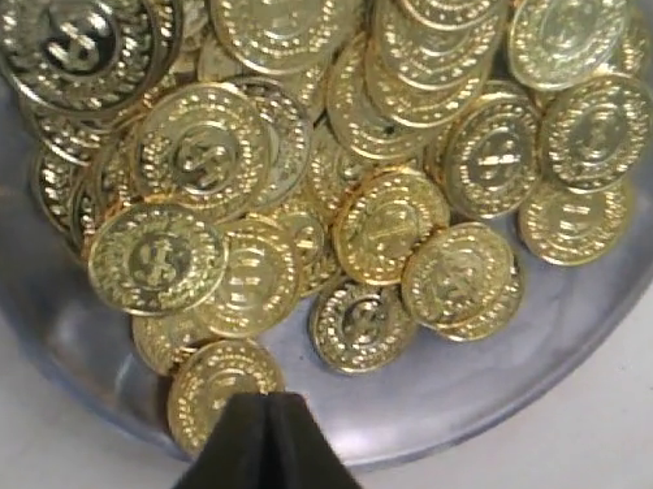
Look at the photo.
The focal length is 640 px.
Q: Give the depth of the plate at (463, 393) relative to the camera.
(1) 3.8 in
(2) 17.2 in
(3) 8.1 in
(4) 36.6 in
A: (3) 8.1 in
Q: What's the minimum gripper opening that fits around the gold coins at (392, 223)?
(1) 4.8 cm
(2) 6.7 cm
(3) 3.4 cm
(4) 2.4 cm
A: (3) 3.4 cm
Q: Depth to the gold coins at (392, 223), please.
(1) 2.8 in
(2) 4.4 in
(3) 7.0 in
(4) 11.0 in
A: (3) 7.0 in
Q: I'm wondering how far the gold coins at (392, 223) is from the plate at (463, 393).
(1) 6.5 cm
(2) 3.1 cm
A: (1) 6.5 cm
